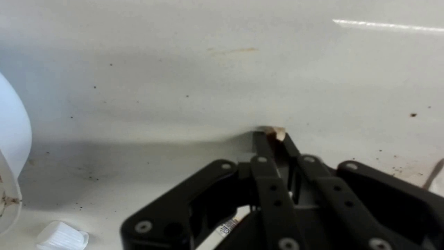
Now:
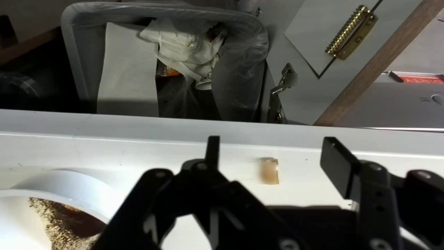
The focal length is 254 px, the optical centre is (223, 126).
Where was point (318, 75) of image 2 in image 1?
out of view
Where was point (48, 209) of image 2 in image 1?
out of view
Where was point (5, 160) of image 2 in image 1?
out of view
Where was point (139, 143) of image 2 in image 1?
out of view
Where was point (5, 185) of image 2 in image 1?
out of view
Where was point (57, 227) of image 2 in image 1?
out of view
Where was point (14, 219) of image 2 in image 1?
out of view
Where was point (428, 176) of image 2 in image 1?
on the gripper
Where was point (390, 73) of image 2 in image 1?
out of view
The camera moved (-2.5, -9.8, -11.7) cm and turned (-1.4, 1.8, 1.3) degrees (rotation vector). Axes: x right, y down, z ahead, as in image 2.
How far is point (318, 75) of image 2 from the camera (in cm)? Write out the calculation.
In image 1: out of view, so can't triangulate
Depth by eye ~ 29.8 cm
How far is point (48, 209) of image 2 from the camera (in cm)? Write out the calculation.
In image 1: out of view, so can't triangulate
Depth by eye ~ 28.0 cm
